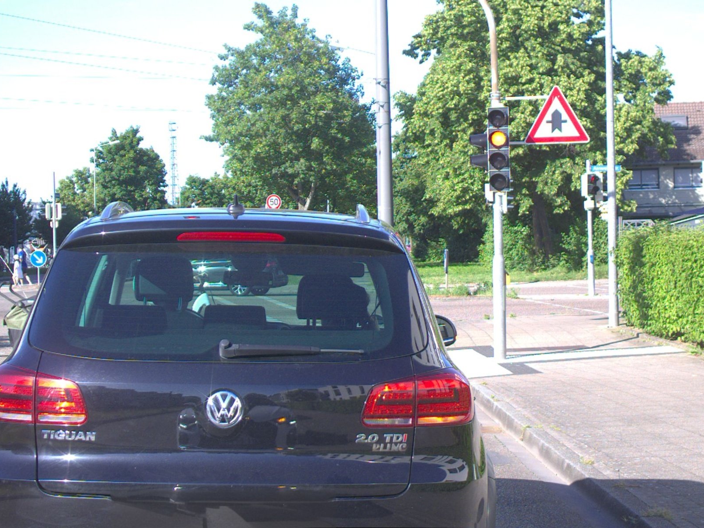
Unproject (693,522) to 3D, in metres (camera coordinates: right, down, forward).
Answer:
(1.78, 1.34, 7.92)

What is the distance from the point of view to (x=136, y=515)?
15.2 feet

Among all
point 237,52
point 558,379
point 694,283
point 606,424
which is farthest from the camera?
point 237,52

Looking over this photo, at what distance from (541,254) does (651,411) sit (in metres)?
43.4

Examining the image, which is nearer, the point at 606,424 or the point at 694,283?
the point at 606,424

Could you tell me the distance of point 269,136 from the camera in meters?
67.5

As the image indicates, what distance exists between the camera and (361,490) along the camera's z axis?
15.3ft

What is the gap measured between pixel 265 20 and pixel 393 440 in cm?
6624

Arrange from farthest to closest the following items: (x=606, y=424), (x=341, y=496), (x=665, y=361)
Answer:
(x=665, y=361) → (x=606, y=424) → (x=341, y=496)

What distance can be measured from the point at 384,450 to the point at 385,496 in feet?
0.45

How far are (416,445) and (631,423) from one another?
773 centimetres

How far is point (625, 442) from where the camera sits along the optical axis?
11109 millimetres

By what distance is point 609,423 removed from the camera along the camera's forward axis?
40.5 feet

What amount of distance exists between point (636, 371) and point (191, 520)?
13.1 m

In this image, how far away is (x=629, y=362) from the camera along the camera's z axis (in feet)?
60.7

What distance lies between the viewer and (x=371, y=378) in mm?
4750

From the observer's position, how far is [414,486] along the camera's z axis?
470 cm

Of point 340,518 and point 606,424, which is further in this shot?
point 606,424

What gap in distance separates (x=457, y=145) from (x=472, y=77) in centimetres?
272

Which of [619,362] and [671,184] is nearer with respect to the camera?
[619,362]

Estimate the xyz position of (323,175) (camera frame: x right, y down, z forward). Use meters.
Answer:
(-1.27, -3.92, 67.60)

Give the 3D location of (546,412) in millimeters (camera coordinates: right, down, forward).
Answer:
(1700, 1292, 13207)

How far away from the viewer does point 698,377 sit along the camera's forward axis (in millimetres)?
15933
